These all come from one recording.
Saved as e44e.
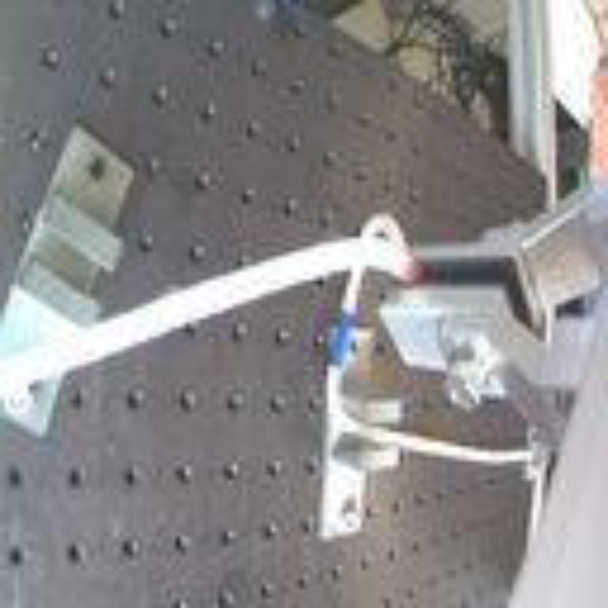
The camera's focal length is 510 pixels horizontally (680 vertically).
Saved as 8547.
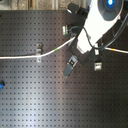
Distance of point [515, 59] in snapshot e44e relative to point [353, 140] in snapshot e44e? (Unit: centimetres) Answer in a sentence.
I get 30.0 cm.
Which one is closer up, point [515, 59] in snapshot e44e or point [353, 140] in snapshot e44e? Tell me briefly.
Point [353, 140] in snapshot e44e, it seems.
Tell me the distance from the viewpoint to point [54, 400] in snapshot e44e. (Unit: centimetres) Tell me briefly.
Estimated at 18.6 cm.
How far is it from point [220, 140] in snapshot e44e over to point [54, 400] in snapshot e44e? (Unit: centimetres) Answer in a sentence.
They're about 11.6 cm apart.
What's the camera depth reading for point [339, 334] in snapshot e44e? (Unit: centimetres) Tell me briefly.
Estimated at 27.0 cm.
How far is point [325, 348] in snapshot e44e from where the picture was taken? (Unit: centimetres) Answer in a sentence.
It's roughly 27.6 cm from the lens.
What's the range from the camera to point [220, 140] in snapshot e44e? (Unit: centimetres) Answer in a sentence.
The camera is 23.2 cm from point [220, 140] in snapshot e44e.
